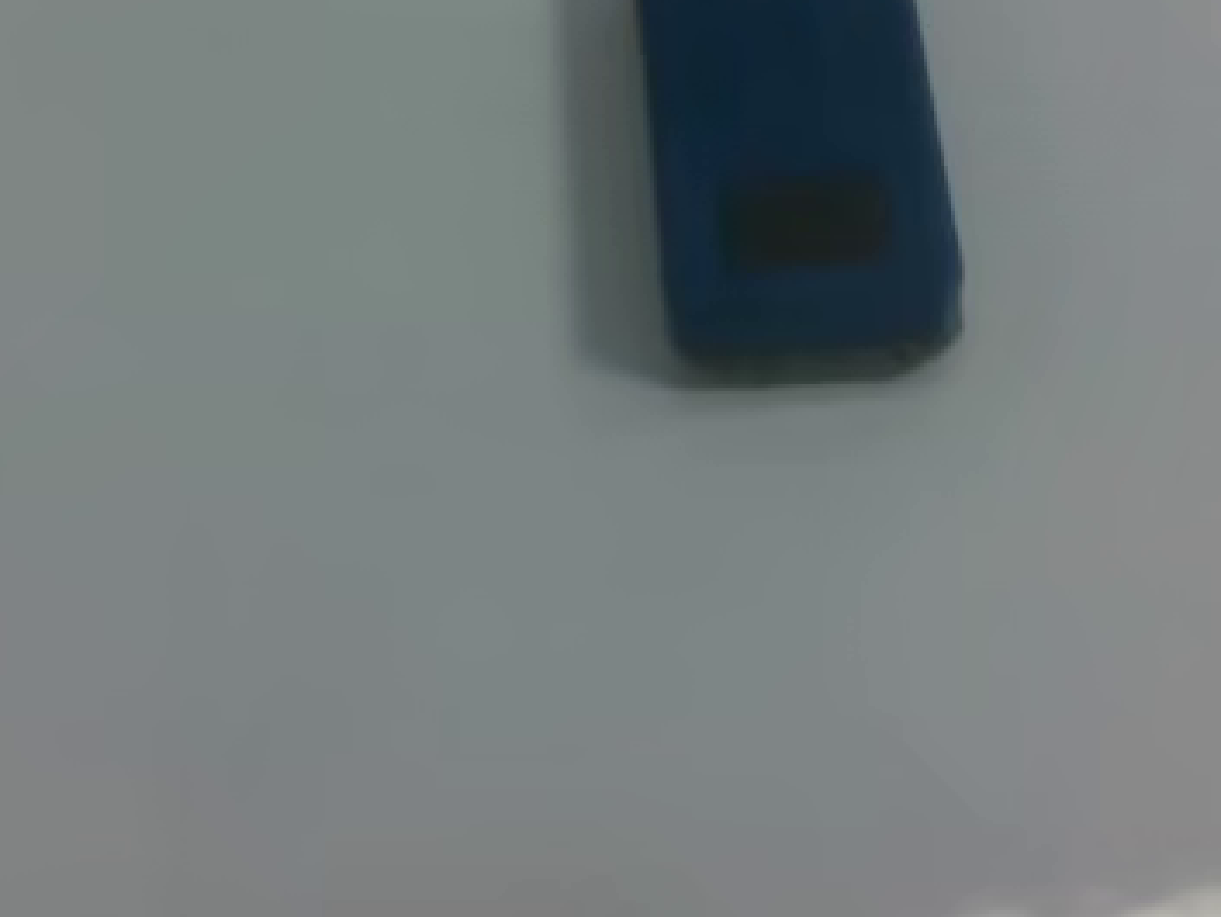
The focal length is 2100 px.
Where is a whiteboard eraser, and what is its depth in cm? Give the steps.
Position in the image: (790, 112)
Edge pixels: (647, 132), (933, 106)
Apparent size = √((933 − 647)² + (132 − 106)²) = 287 px
True size ≈ 5.5 cm
Distance from the camera = focal length × true size ÷ apparent size = 2100 × 5.5 ÷ 287 = 40.2 cm
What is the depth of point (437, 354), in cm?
42.5
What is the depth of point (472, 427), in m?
0.415
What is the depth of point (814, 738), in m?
0.368
